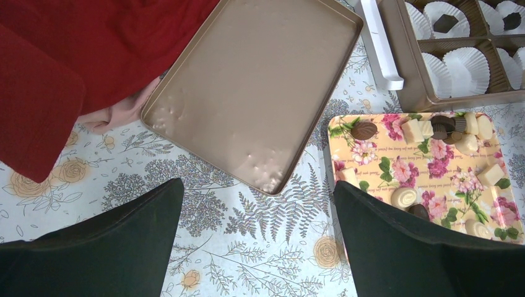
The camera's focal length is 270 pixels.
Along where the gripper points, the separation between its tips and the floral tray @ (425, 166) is 157 millimetres.
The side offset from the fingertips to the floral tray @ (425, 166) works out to 246 millimetres right.
